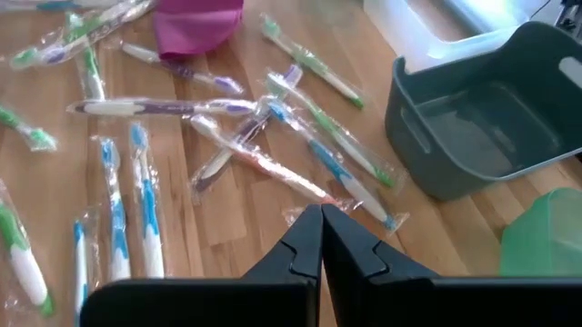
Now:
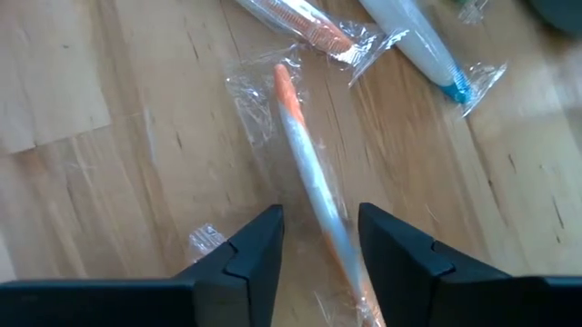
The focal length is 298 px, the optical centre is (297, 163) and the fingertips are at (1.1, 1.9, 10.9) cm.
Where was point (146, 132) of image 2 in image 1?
[260, 239]
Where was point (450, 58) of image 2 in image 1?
[384, 210]
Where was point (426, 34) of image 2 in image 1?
[375, 200]
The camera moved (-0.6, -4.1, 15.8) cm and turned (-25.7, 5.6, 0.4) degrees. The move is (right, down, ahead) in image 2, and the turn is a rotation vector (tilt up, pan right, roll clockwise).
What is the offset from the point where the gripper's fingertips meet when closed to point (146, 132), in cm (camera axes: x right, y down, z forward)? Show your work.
Match in image 1: (260, 239)
Lens distortion: small
Corrected for the turn = (260, 239) rotated by (25.7, -5.6, -0.4) degrees = (230, 103)
Disparity in x = 230 - 146 = 84 px
Pixels from centre = 230 - 297 = -67 px
Depth = (focal length * move right - pixels from centre * move ahead) / disparity = (298 * (-0.6) - (-67) * 15.8) / 84 = (-178.8 - (-1058.6)) / 84 = 879.8 / 84 = 10.5 cm
Right of the camera = (x - centre x) * depth / focal length = (146 - 297) * 10.5 / 298 = -5.3 cm
Down from the camera = (y - centre y) * depth / focal length = (132 - 163) * 10.5 / 298 = -1.1 cm
Offset = (right, down, depth) - fingertips = (-5.3, -1.1, 10.5) - (1.1, 1.9, 10.9) = (-6.4, -3.0, -0.4) cm
Between the fingers? no
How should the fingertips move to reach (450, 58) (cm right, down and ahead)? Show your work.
Match in image 1: (384, 210)
Lens distortion: small
Corrected for the turn = (384, 210) rotated by (25.7, -5.6, -0.4) degrees = (355, 73)
Disparity in x = 355 - 450 = -95 px
Pixels from centre = 355 - 297 = 58 px
Depth = (focal length * move right - pixels from centre * move ahead) / disparity = (298 * (-0.6) - 58 * 15.8) / (-95) = (-178.8 - 916.4) / (-95) = -1095.2 / (-95) = 11.5 cm
Right of the camera = (x - centre x) * depth / focal length = (450 - 297) * 11.5 / 298 = 5.9 cm
Down from the camera = (y - centre y) * depth / focal length = (58 - 163) * 11.5 / 298 = -4.1 cm
Offset = (right, down, depth) - fingertips = (5.9, -4.1, 11.5) - (1.1, 1.9, 10.9) = (4.8, -6.0, 0.6) cm
Between the fingers? no
